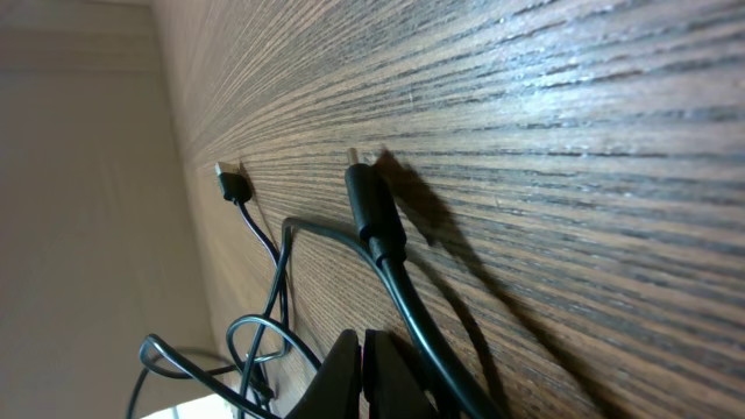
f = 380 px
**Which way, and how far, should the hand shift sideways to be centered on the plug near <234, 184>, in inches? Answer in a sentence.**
In the left-right direction, the plug near <234, 184> is displaced from the claw by 2.9 in to the left.

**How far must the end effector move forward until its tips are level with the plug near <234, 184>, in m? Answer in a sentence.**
Along the tool axis, the plug near <234, 184> sits beyond the tool tip by 0.116 m.

